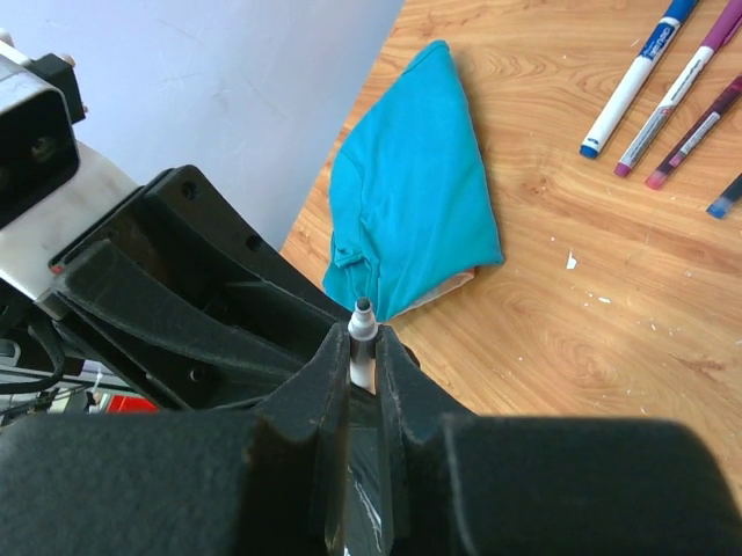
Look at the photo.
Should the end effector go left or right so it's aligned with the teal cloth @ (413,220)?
Right, that's it.
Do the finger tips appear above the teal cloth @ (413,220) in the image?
No.
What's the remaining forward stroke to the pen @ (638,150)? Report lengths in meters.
Approximately 0.203 m.
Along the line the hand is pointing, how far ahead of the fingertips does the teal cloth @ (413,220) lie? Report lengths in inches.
That'd be 10.8 in.
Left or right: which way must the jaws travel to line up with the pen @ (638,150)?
I'm going with right.
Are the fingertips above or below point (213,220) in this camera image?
The fingertips appear below point (213,220) in the camera image.
